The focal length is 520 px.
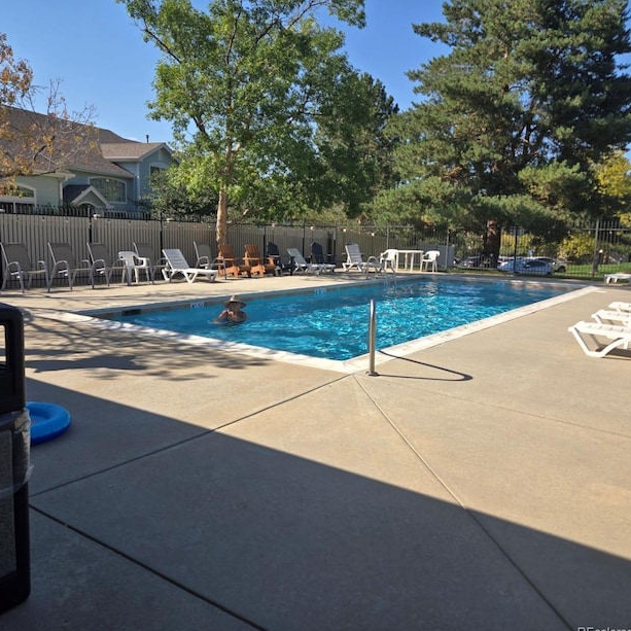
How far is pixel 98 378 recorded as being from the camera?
4709 mm

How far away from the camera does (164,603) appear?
186 centimetres

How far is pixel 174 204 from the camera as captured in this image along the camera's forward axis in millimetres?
24470

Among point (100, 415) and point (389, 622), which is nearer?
point (389, 622)

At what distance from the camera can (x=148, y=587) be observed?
1.94m

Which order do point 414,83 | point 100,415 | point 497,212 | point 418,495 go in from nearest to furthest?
point 418,495 → point 100,415 → point 497,212 → point 414,83

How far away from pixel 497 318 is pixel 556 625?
25.3ft

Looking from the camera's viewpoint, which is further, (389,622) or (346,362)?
(346,362)

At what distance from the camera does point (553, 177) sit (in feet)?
62.8

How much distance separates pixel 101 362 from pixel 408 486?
3.68 metres

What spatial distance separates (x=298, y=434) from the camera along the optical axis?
11.4 feet

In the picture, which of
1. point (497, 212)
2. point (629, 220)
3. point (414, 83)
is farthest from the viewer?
point (629, 220)

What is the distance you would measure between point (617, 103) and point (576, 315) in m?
16.1

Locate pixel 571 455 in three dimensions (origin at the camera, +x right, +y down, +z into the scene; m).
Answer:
(1.60, 0.87, 3.24)

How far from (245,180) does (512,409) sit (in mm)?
13099

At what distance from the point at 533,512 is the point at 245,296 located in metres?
9.53

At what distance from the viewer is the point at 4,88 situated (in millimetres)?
8292

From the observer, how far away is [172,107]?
49.5 feet

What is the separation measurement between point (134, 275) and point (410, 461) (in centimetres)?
1373

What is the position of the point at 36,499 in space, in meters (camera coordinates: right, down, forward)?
(-1.36, 0.90, 2.53)

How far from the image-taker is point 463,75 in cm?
2192

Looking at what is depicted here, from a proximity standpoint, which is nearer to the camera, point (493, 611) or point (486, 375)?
point (493, 611)

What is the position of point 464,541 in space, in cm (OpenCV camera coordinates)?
(66, 100, 230)
